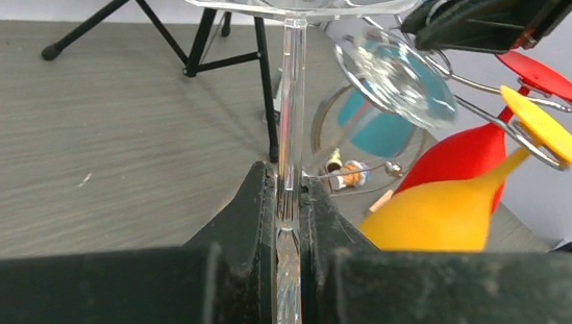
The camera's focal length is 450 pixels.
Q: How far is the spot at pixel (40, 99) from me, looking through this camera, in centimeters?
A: 58.9 cm
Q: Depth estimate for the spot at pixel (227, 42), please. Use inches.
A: 34.5 in
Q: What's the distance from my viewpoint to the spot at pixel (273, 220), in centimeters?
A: 10.7 cm
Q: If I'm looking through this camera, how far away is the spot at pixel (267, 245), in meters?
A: 0.091 m
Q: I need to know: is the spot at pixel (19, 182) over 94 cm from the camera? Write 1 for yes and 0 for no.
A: 0
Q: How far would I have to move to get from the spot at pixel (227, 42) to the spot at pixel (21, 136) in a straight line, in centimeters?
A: 44.3 cm
